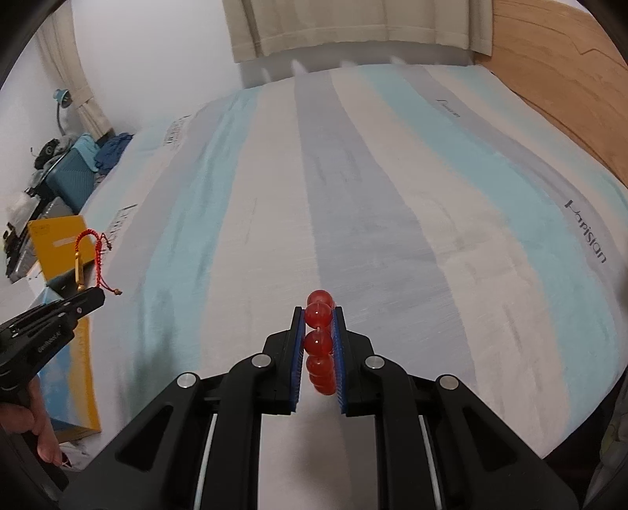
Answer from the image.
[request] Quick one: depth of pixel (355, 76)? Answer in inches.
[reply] about 30.5 in
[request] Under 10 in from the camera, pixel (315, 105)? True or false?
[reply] false
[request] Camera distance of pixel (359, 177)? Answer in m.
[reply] about 0.401 m
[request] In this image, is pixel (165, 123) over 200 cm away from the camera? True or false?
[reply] false
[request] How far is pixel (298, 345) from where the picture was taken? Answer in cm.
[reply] about 9.1 cm
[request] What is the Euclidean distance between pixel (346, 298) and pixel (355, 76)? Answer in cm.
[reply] about 93.1 cm
